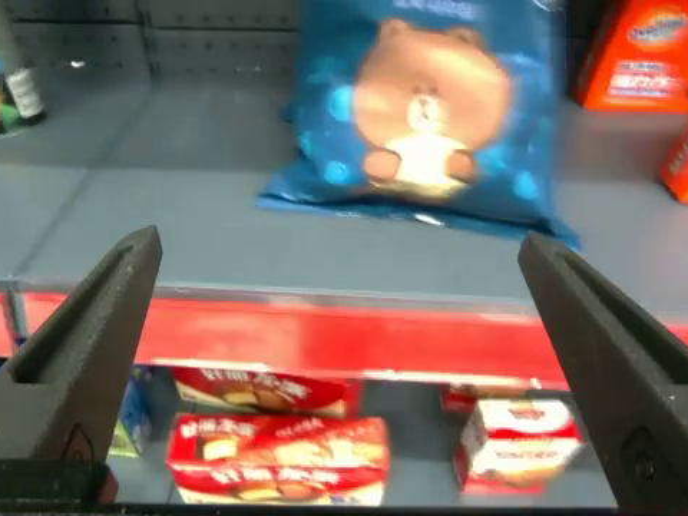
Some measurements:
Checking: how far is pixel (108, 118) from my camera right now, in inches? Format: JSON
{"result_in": 15.1}
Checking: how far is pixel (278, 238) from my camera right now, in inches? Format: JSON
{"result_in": 11.1}
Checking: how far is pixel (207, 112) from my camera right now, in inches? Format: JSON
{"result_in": 15.5}
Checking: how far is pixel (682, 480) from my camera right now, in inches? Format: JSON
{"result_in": 2.9}
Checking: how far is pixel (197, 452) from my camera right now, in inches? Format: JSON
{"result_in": 18.5}
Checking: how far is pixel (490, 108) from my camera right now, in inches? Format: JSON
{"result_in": 9.3}
